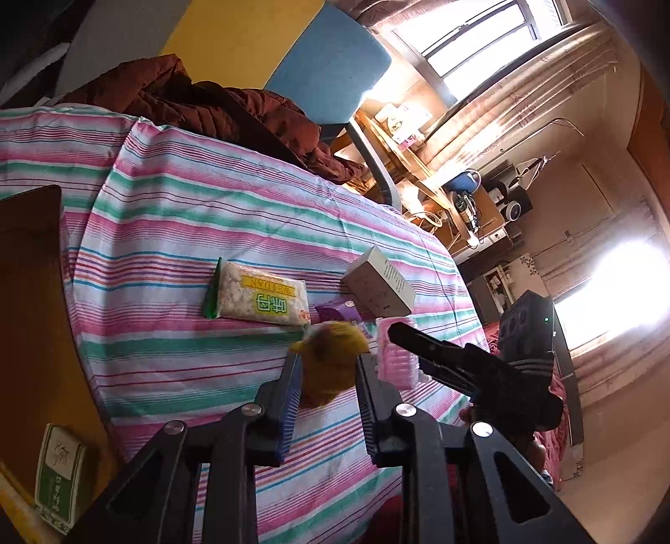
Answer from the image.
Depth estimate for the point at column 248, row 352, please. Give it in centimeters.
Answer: It's about 21.7 cm away.
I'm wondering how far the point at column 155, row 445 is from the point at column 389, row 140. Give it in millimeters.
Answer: Somewhere around 1273 mm.
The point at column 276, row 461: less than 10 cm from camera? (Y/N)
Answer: Y
